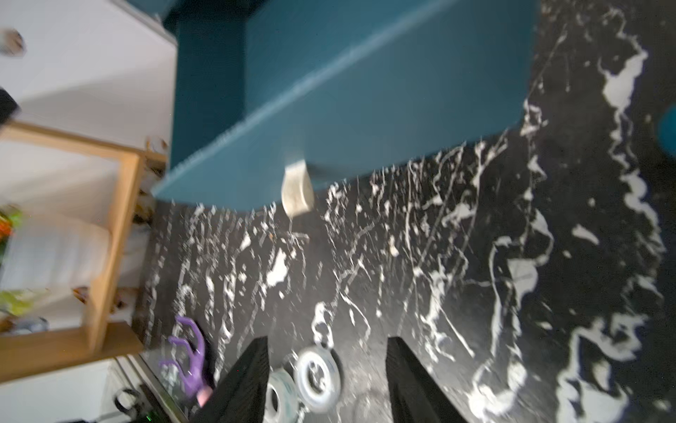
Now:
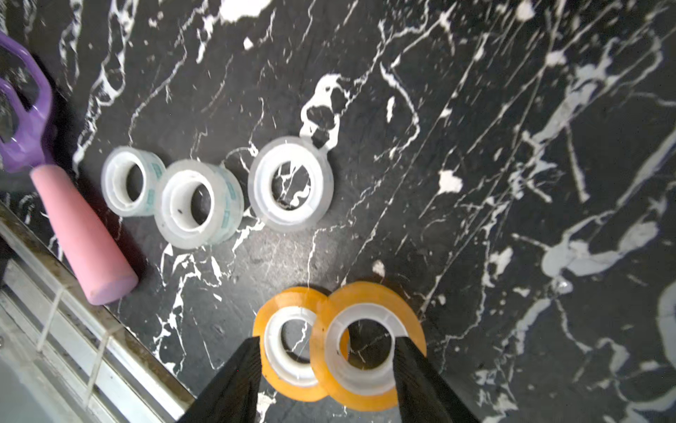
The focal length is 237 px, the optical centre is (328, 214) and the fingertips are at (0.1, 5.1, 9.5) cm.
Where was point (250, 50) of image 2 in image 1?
[283, 298]
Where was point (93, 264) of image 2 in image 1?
out of view
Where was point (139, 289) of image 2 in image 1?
out of view
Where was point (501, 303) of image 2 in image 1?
out of view
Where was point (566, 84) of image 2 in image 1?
[429, 284]
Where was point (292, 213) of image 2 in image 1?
[321, 396]
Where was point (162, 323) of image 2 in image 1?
out of view
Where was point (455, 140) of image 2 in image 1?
[388, 329]
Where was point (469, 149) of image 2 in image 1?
[398, 333]
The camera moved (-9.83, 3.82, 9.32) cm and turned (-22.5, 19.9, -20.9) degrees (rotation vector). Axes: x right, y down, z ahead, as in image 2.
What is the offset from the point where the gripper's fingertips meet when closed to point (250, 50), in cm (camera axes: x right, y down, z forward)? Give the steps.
In image 1: (283, 298)
Lens distortion: small, but non-square pixels can throw off triangulation
Depth ≈ 13.7 cm
Right of the camera ≈ -4.5 cm
Down from the camera ≈ -8.8 cm
Offset = (right, down, depth) − fingertips = (-4.5, -8.8, 13.7) − (0.1, 5.1, 9.5) = (-4.6, -13.9, 4.2) cm
Would the fingertips close on that exact spot? no
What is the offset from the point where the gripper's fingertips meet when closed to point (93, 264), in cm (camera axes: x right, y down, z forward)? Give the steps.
In image 1: out of view, so can't triangulate
Depth ≈ 14.4 cm
Right of the camera ≈ -14.3 cm
Down from the camera ≈ 2.8 cm
Offset = (right, down, depth) − fingertips = (-14.3, 2.8, 14.4) − (0.1, 5.1, 9.5) = (-14.4, -2.3, 4.9) cm
Would the fingertips close on that exact spot? no
